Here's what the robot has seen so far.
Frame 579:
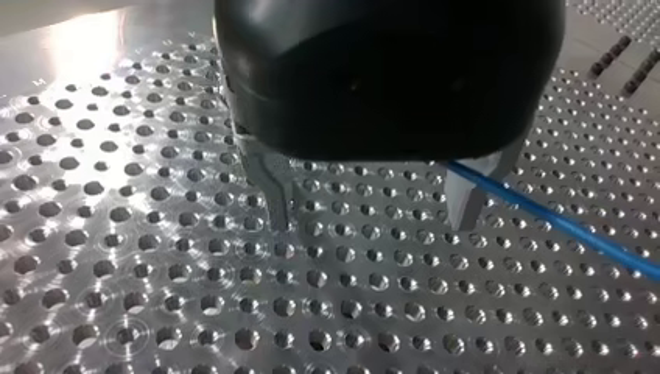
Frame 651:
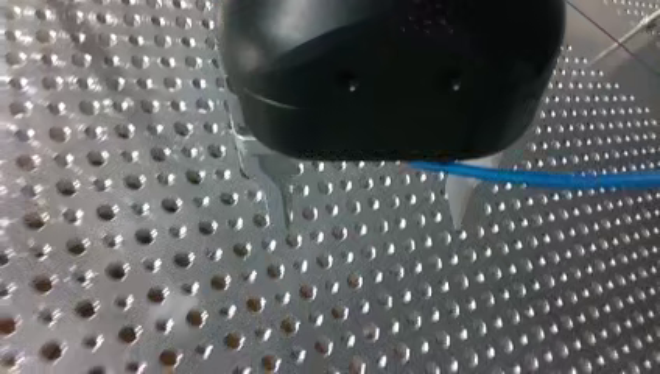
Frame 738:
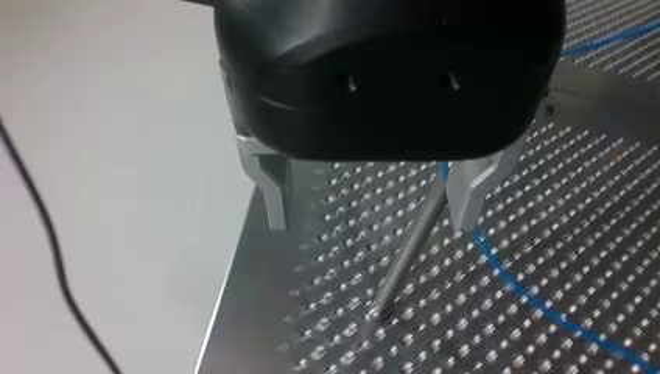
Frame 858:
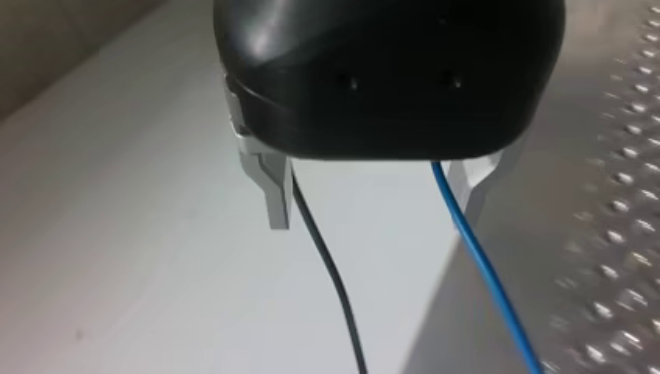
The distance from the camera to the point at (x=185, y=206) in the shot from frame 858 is 1358 millimeters.
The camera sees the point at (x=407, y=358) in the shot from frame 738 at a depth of 324 millimeters.
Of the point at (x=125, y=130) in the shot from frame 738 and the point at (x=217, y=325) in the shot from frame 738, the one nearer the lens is the point at (x=217, y=325) in the shot from frame 738.
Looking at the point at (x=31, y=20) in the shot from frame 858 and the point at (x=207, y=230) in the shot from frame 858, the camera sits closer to the point at (x=207, y=230) in the shot from frame 858.
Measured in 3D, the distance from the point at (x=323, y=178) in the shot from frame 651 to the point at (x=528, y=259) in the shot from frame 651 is 150 millimeters.
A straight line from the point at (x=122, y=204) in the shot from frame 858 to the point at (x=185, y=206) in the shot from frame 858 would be 218 millimeters long.
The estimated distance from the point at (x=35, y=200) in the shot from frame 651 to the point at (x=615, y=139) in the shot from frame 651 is 432 millimeters.
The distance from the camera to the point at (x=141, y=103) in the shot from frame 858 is 1817 millimeters.
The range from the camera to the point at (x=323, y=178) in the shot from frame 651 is 271 millimeters.
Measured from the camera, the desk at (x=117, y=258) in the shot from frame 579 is 194 millimeters away.
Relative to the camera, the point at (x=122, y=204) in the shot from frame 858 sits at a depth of 1419 millimeters.
